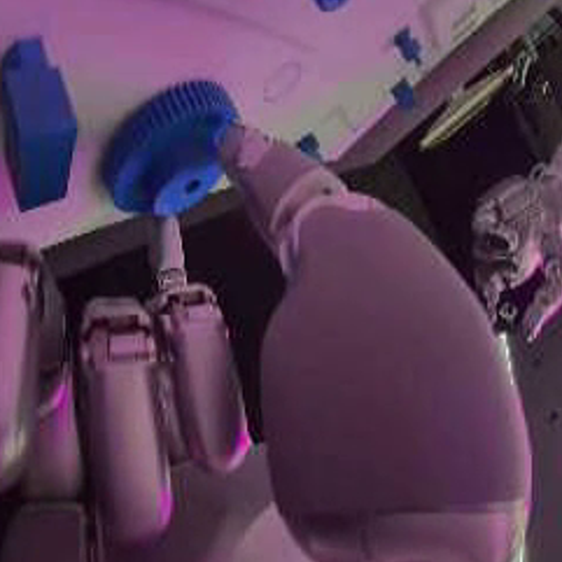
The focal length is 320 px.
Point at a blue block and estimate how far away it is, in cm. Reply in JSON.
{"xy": [38, 122], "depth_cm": 5.1}
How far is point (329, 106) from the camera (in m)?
0.218
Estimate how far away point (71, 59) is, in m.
0.069
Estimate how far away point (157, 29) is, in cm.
7.9
